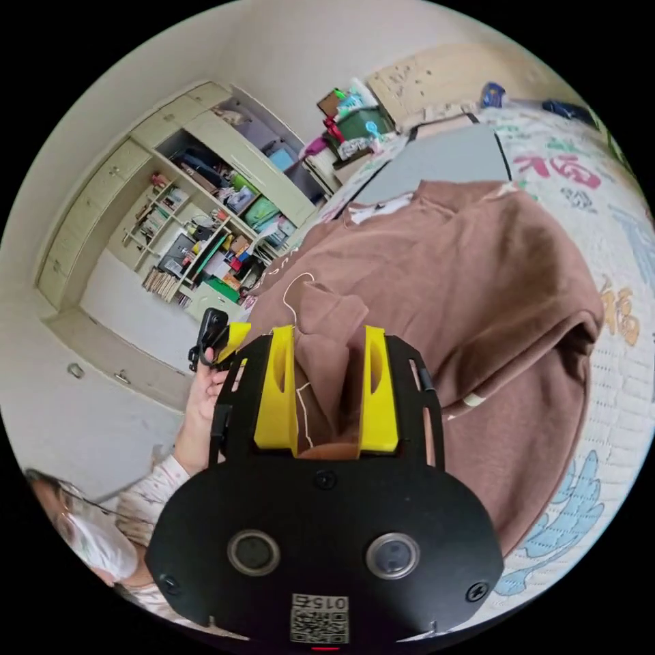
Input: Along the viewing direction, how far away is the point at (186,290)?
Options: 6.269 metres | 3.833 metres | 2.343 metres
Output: 2.343 metres
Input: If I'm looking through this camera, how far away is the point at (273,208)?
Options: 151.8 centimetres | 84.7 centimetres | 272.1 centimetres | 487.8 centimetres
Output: 272.1 centimetres
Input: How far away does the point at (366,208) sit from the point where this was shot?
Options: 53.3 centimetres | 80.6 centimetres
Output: 53.3 centimetres
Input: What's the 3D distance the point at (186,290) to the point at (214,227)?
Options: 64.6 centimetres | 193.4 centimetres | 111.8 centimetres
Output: 111.8 centimetres
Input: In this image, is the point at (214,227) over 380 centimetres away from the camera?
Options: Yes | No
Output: No
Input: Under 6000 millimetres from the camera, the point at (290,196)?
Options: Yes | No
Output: Yes
